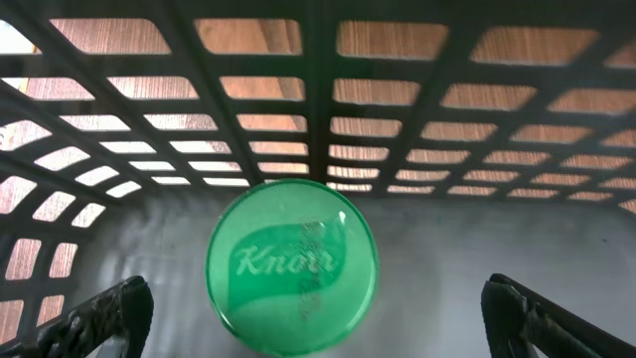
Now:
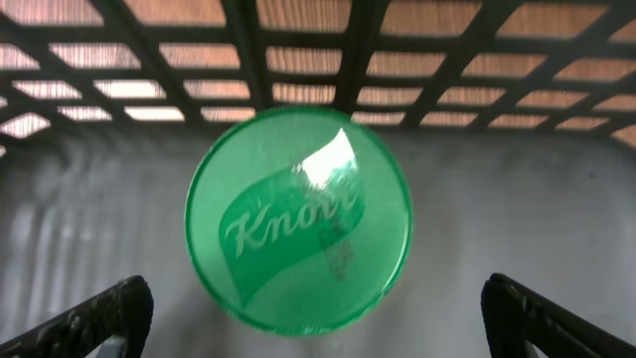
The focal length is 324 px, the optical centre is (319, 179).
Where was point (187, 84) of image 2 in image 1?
[260, 163]
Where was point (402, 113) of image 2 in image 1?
[432, 186]
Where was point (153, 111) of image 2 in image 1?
[225, 180]
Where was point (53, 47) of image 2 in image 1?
[171, 141]
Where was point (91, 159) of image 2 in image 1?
[167, 216]
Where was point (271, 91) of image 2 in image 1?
[327, 170]
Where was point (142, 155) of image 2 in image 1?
[208, 213]
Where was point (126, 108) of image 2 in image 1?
[204, 178]
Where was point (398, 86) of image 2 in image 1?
[430, 168]
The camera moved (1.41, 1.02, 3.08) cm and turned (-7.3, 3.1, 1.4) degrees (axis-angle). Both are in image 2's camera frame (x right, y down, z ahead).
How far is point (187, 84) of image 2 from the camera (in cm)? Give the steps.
Same point in image 1: (260, 163)
Lens distortion: small
Corrected for the turn = (260, 163) rotated by (7.3, -3.1, -1.4) degrees = (240, 122)
Shift in x = 240 - 187 = 53 px
Pixels from centre = 240 - 319 = -79 px
Depth = (focal length * move right - pixels from centre * move ahead) / shift = (324 * 1.41 - (-79) * 3.08) / 53 = (456.84 - (-243.32)) / 53 = 700.16 / 53 = 13.2 cm
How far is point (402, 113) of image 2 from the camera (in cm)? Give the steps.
Same point in image 1: (432, 186)
Lens distortion: small
Corrected for the turn = (432, 186) rotated by (7.3, -3.1, -1.4) degrees = (413, 142)
Shift in y = 142 - 113 = 29 px
Pixels from centre = 142 - 179 = -37 px
Depth = (focal length * move down - pixels from centre * move ahead) / shift = (324 * 1.02 - (-37) * 3.08) / 29 = (330.48 - (-113.96)) / 29 = 444.44 / 29 = 15.3 cm
